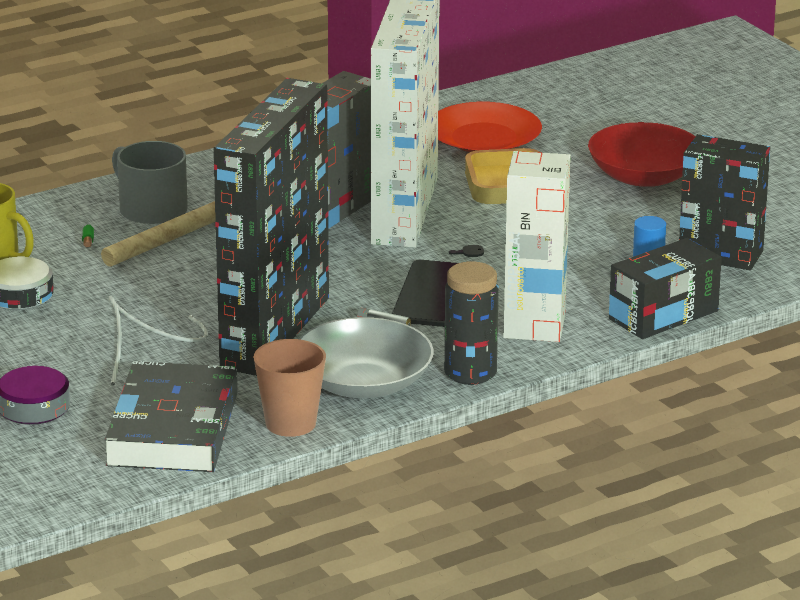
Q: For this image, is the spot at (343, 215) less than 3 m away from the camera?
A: no
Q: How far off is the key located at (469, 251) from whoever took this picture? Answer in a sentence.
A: The camera is separated from the key located at (469, 251) by 3.97 m.
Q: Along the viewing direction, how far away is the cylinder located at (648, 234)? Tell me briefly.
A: The cylinder located at (648, 234) sits 3.91 m from the camera.
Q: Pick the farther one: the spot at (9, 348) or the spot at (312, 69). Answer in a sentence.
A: Between the spot at (9, 348) and the spot at (312, 69), the more distant from the lens is the spot at (312, 69).
